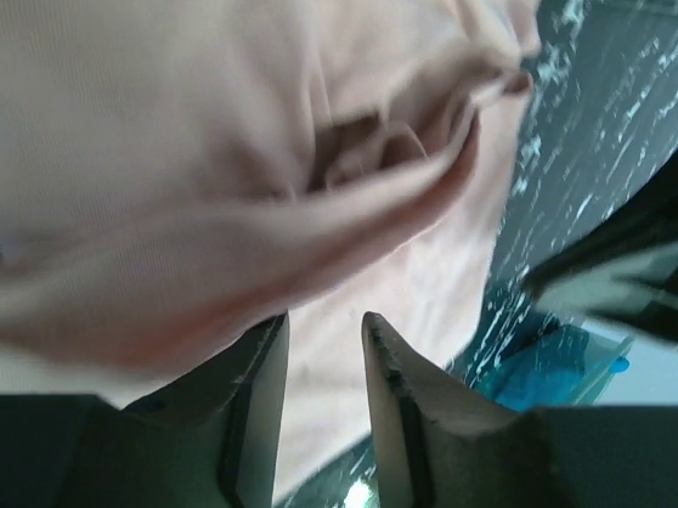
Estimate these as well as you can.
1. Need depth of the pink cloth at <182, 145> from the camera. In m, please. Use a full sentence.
The picture puts the pink cloth at <182, 145> at a depth of 0.121 meters.
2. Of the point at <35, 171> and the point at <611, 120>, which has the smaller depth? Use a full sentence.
Comparing how far the point at <35, 171> and the point at <611, 120> are from the camera, the nearer is the point at <35, 171>.
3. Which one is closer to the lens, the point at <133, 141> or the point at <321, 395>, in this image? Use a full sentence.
Between the point at <321, 395> and the point at <133, 141>, the nearer to the camera turns out to be the point at <133, 141>.
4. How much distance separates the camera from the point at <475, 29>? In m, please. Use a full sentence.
Looking through the camera, the point at <475, 29> is about 0.175 meters away.
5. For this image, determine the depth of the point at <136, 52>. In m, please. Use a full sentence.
From the lens, the point at <136, 52> is about 0.105 meters away.
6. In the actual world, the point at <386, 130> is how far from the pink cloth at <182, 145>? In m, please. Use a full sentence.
The distance separating the point at <386, 130> and the pink cloth at <182, 145> is roughly 0.077 meters.
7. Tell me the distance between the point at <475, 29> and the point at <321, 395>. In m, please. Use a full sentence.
From the point at <475, 29> to the point at <321, 395> it is 0.161 meters.
